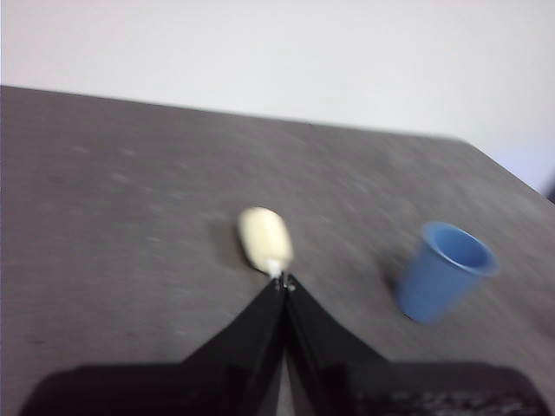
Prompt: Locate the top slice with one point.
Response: I can't tell, because I don't see any top slice.

